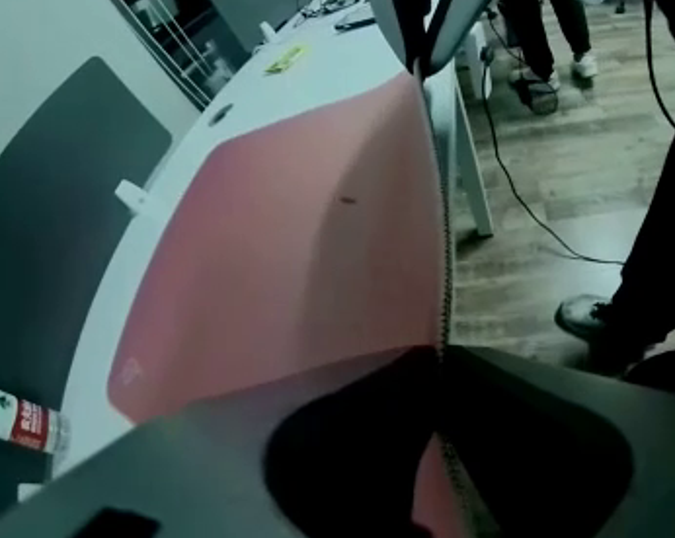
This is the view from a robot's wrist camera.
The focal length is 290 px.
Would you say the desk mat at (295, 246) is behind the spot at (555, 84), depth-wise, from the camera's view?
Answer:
No
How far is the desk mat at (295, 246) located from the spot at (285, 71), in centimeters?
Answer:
~45.6 cm
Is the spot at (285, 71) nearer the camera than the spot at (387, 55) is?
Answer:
No
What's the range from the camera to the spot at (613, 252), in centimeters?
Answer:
~68.8 cm
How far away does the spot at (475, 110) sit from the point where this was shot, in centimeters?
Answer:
~123.6 cm
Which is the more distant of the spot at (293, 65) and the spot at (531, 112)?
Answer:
The spot at (531, 112)
